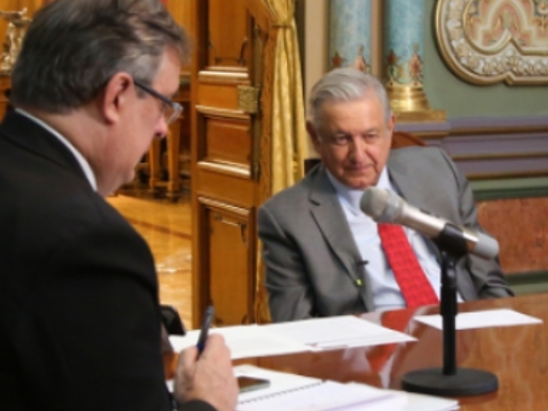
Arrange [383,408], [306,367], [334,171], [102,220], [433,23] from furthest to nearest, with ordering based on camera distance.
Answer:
1. [433,23]
2. [334,171]
3. [306,367]
4. [383,408]
5. [102,220]

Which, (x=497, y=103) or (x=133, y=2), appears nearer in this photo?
(x=133, y=2)

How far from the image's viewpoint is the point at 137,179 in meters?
12.3

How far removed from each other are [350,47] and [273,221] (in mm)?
2133

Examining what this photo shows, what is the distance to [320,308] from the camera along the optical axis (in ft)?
9.79

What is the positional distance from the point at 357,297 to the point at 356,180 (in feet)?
0.86

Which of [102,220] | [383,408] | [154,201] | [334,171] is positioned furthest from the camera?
[154,201]

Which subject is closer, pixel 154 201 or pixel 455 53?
pixel 455 53

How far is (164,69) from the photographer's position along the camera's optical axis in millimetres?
1787

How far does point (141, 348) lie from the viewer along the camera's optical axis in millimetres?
1587

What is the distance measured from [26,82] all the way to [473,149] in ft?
12.4

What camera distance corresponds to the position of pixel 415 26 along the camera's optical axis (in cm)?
517

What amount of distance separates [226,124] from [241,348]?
3.14 m

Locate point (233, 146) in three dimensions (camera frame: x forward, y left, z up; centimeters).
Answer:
(542, 16, 23)

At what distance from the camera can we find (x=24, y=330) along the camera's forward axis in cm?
156

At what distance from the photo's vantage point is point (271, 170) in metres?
4.95

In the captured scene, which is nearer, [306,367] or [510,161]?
[306,367]

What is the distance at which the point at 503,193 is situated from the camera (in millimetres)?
5412

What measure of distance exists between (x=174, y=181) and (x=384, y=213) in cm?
965

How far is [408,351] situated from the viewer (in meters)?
2.39

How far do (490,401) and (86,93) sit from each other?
2.46 feet

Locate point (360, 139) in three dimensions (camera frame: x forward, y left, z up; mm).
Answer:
(3024, -189, 145)

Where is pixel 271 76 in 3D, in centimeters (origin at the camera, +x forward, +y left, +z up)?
(498, 1, 46)
